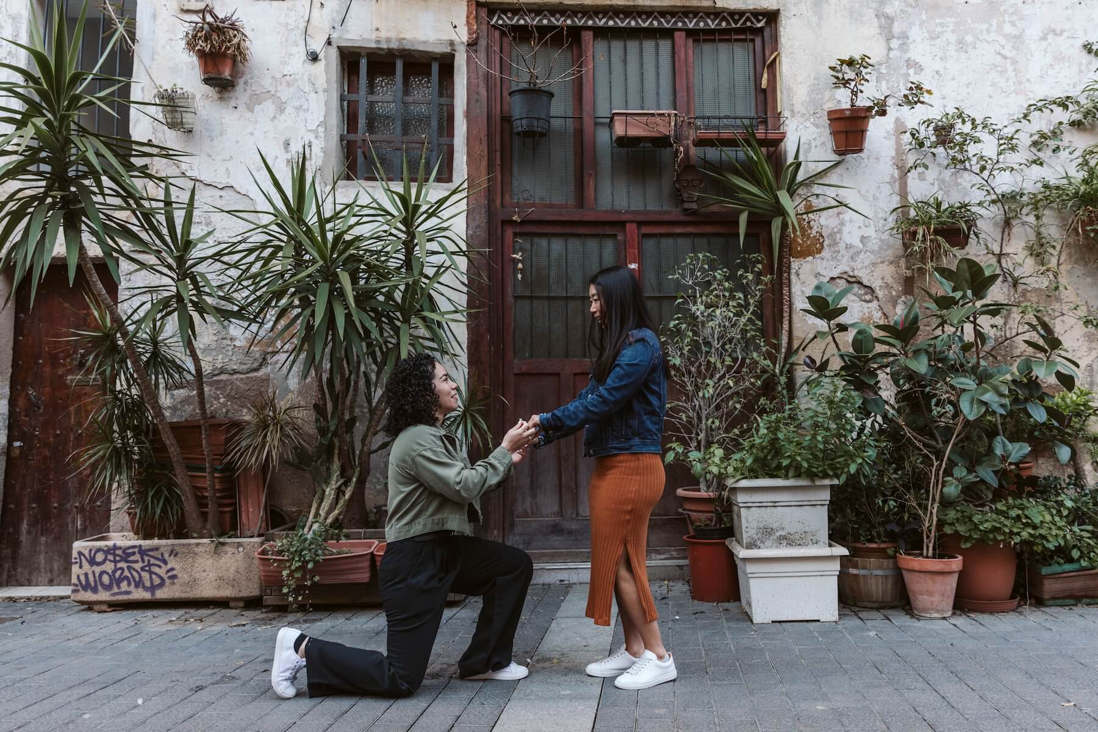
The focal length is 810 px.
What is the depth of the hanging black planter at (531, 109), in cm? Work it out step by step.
Edge pixels: (531, 87), (531, 137)
Actual size ≈ 33.9 cm
Size in pixels = 137 - 87 = 50 px
Distance = focal length * actual size / size in pixels = 810 * 33.9 / 50 = 549.2 cm
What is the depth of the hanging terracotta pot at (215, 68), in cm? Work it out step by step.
Edge pixels: (197, 62), (235, 62)
Actual size ≈ 24.7 cm
Size in pixels = 235 - 197 = 38 px
Distance = focal length * actual size / size in pixels = 810 * 24.7 / 38 = 526.5 cm
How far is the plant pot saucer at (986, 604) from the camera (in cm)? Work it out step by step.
Edge pixels: (953, 605), (1017, 605)
Actual size ≈ 33.9 cm
Size in pixels = 1017 - 953 = 64 px
Distance = focal length * actual size / size in pixels = 810 * 33.9 / 64 = 429.0 cm
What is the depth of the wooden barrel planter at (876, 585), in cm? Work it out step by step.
Edge pixels: (838, 583), (904, 583)
Actual size ≈ 35.9 cm
Size in pixels = 904 - 838 = 66 px
Distance = focal length * actual size / size in pixels = 810 * 35.9 / 66 = 440.6 cm
